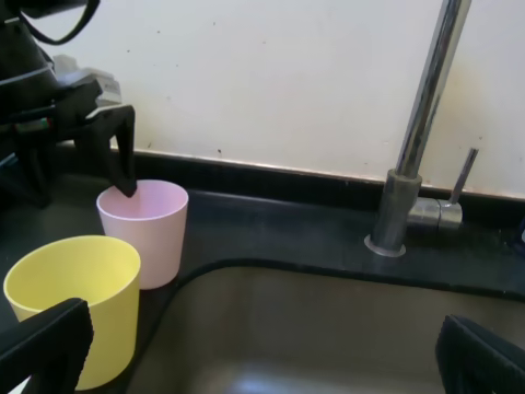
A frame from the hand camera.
The pink cup located at (144, 229) closer than 57 centimeters to the fingertips?
=> Yes.
which way to nudge the arm for the faucet located at (419, 142), left or right
=> Right.
Approach-axis distance from fingertips to the faucet located at (419, 142), please. I need it in centimeters.
=> 30.9 centimeters.
